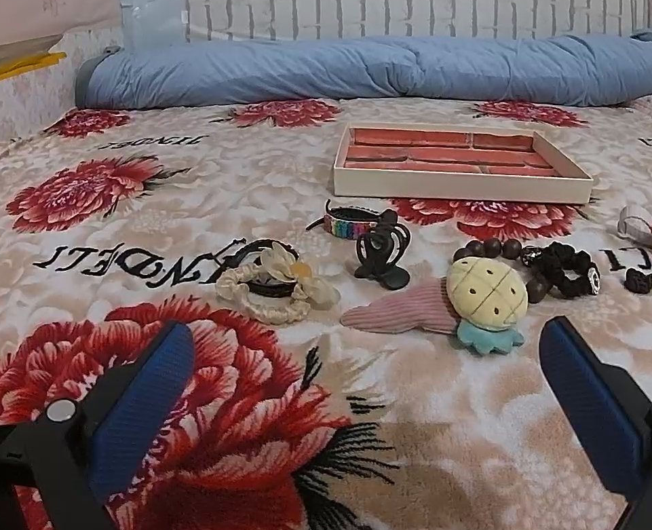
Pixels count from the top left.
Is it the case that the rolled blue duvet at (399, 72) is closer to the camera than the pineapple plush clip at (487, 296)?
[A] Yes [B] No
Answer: B
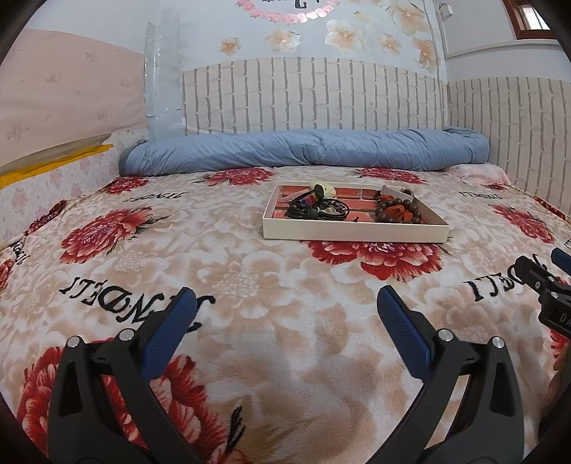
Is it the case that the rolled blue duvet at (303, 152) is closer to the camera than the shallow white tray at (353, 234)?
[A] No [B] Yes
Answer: A
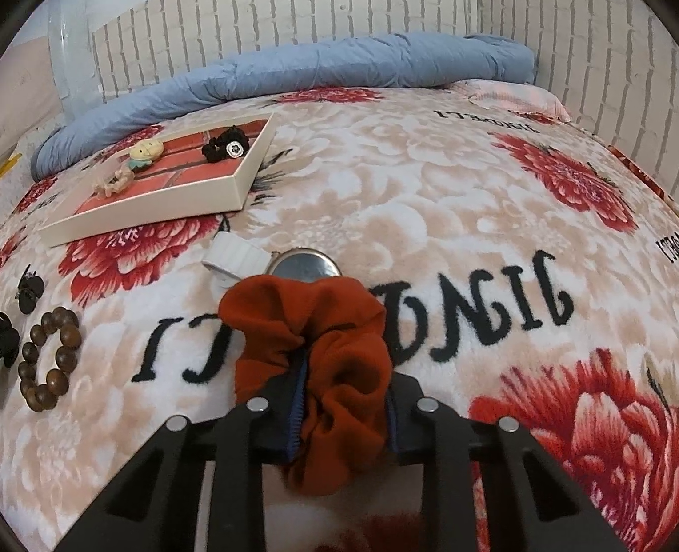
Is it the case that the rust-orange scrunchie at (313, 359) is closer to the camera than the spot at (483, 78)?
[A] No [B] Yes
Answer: B
